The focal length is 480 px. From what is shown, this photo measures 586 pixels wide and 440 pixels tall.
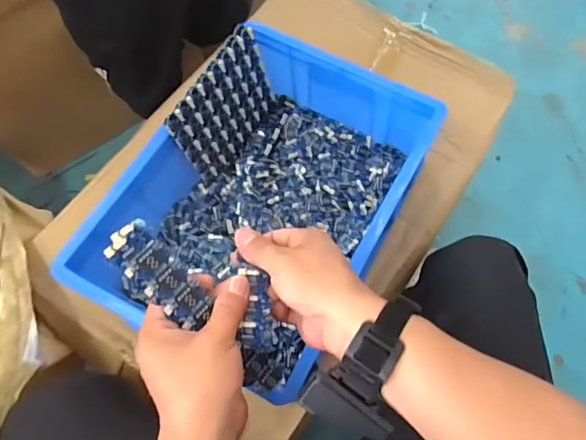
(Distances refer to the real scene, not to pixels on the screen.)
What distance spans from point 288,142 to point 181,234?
8.07 inches

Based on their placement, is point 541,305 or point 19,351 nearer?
point 19,351

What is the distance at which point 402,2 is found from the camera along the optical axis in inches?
50.51

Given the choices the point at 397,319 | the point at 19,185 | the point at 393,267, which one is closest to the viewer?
the point at 397,319

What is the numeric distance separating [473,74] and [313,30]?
0.283 metres

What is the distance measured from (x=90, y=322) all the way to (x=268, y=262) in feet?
1.224

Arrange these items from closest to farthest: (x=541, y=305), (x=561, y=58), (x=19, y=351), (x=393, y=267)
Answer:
(x=19, y=351) → (x=393, y=267) → (x=541, y=305) → (x=561, y=58)

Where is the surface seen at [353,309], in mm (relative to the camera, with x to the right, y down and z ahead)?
(47, 67, 363)

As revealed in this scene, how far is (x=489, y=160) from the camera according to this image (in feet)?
3.732

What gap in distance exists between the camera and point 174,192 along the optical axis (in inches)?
26.68

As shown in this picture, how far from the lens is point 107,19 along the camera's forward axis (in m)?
0.756

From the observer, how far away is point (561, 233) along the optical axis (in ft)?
3.456

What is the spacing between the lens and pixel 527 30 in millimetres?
1181

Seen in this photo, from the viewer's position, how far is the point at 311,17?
2.661 ft

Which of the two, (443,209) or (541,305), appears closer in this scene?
(443,209)

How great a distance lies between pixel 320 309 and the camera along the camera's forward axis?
1.237ft

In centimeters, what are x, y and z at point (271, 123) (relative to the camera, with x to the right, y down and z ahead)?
(-3.1, -15.1, 75.1)

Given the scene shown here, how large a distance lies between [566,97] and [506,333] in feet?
2.771

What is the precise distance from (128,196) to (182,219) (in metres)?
0.095

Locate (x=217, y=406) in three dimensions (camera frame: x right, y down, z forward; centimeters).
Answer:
(-5.3, 13.4, 36.6)

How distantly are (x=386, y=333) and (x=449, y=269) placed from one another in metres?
0.236

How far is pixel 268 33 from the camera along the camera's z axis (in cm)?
63.4

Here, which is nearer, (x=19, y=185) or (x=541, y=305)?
(x=541, y=305)
